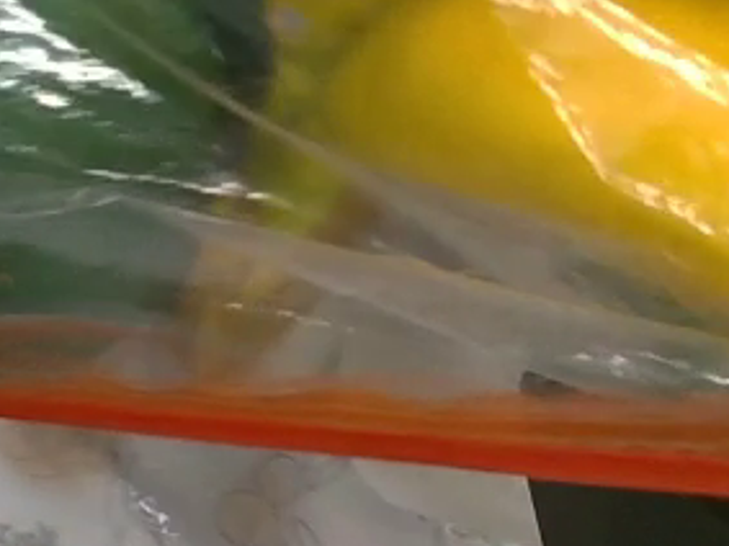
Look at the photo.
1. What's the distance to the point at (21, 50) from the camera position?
6.7 in
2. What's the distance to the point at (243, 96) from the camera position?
7.0 in
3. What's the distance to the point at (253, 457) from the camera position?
7.6 in
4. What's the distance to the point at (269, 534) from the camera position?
7.6 in
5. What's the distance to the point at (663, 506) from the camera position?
4.1 in
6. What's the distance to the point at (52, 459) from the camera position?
7.4 in
